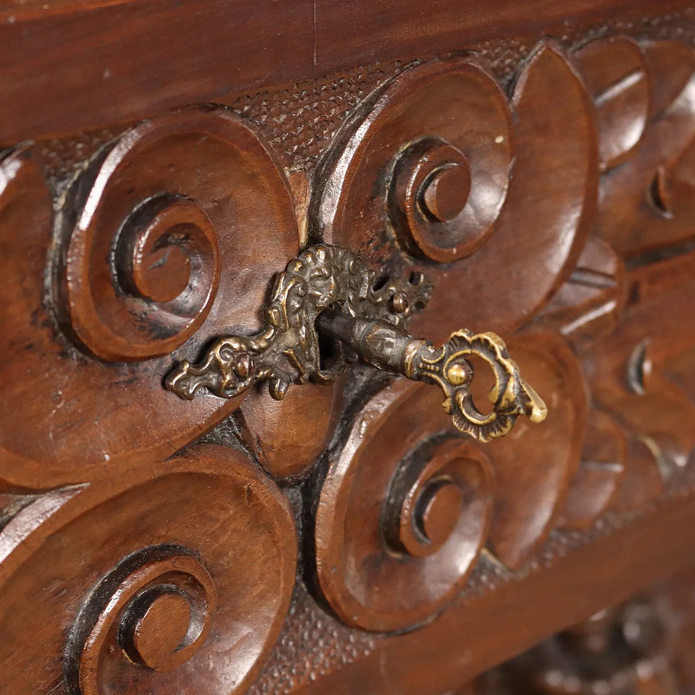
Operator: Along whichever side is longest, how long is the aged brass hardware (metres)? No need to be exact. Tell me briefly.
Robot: My estimate is 0.10 meters.
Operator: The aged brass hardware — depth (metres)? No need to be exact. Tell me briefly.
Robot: It's about 0.42 meters away.
